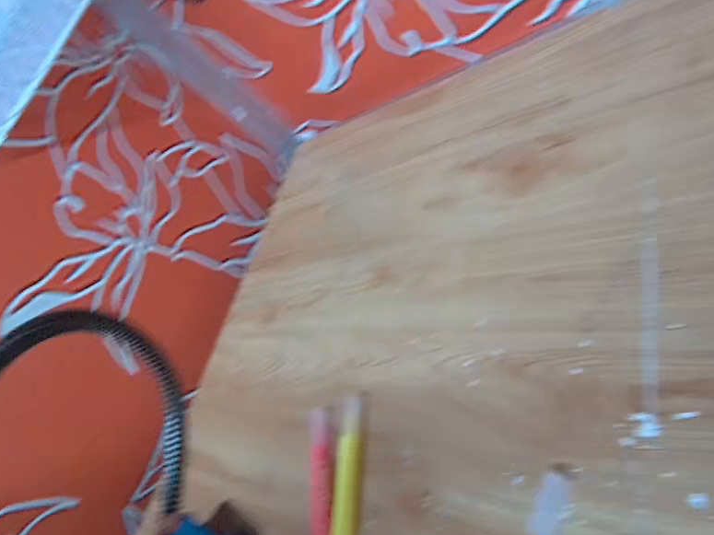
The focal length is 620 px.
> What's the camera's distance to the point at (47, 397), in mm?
about 715 millimeters
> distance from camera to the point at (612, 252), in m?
about 0.45 meters
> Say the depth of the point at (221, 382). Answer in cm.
about 76 centimeters
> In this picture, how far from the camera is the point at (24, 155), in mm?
about 720 millimeters
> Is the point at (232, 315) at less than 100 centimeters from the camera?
yes
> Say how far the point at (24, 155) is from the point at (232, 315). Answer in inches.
about 13 inches
